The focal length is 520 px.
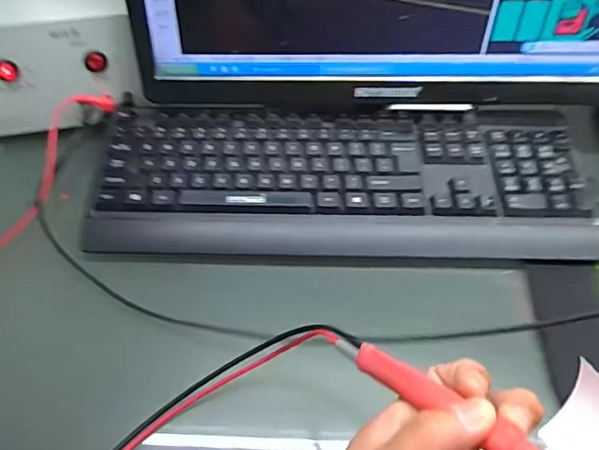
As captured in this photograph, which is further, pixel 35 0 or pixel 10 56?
pixel 35 0

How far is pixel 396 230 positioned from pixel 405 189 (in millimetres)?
41

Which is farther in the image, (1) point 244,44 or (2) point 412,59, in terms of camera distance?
(1) point 244,44

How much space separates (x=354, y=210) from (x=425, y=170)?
8.0 cm

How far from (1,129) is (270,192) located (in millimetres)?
298

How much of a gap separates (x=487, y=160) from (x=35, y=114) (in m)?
0.435

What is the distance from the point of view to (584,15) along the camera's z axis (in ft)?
1.465

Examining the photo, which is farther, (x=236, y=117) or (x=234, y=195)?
(x=236, y=117)

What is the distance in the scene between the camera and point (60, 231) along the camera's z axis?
443 millimetres

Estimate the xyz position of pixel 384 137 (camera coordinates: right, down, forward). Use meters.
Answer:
(0.078, -0.080, 0.491)

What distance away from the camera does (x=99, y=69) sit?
1.657 feet

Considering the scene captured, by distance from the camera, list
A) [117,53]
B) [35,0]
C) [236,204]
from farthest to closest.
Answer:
[35,0] > [117,53] > [236,204]

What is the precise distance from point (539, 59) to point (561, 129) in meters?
0.073

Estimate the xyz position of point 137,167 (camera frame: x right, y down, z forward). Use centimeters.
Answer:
(-14.8, -5.1, 46.7)

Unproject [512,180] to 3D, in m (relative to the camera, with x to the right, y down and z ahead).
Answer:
(0.185, -0.037, 0.466)

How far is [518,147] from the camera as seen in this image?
0.488 meters

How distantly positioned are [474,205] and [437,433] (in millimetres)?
284

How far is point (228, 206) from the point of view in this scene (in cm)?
44.0

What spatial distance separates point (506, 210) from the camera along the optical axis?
0.449 meters

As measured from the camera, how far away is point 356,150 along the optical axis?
480 millimetres

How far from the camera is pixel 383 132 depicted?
1.627ft

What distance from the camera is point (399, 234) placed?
440mm

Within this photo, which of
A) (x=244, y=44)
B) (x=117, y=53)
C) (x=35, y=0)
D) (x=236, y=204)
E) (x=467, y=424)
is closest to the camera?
(x=467, y=424)
